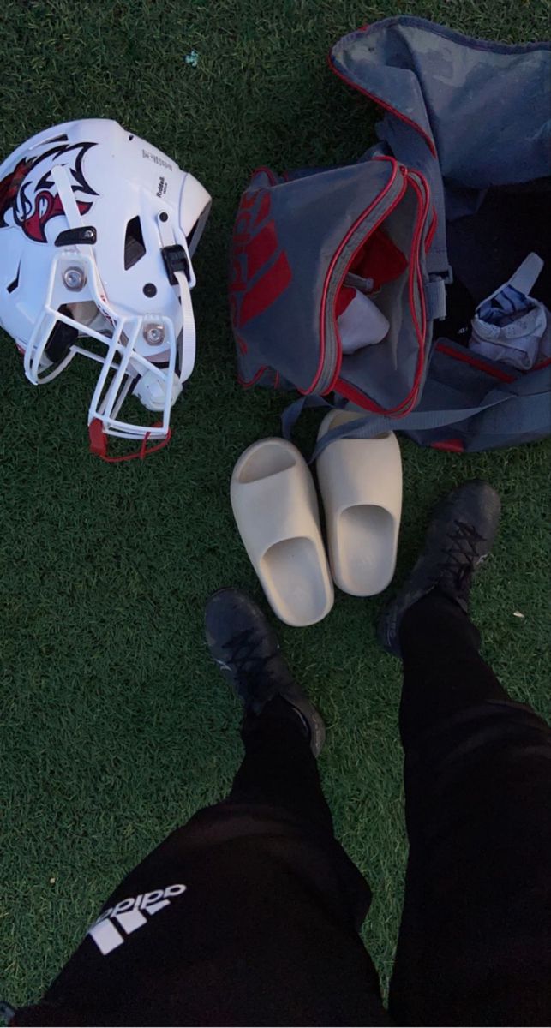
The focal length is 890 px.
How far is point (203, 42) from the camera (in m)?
1.26
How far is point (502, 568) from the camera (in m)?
1.39
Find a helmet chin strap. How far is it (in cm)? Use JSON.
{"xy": [184, 302], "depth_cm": 106.9}
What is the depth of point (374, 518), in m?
1.36
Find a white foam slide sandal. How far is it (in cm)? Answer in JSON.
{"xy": [282, 529], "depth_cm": 132.1}
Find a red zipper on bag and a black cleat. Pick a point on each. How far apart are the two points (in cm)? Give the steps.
Red zipper on bag: pixel (418, 329), depth ≈ 114.7 cm
Black cleat: pixel (448, 554), depth ≈ 136.0 cm
Offset across the image ≈ 31.0 cm
Depth offset = 136.0 - 114.7 = 21.3 cm
Distance = √(offset across the image² + depth offset²) = √(31.0² + 21.3²) = 37.6 cm
